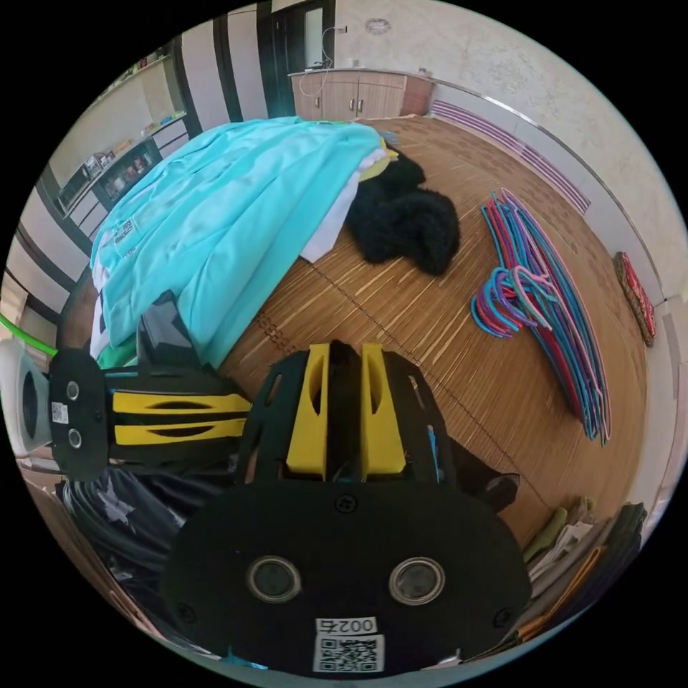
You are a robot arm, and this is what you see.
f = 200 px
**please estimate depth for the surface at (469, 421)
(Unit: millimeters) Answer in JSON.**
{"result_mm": 206}

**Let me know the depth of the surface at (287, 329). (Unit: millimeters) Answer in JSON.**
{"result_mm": 230}

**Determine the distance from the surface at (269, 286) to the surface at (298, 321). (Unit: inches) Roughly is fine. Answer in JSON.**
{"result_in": 2}

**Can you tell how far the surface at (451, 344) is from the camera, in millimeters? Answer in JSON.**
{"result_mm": 234}

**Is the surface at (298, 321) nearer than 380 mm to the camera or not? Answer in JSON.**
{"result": true}

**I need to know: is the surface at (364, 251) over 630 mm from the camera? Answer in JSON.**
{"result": false}

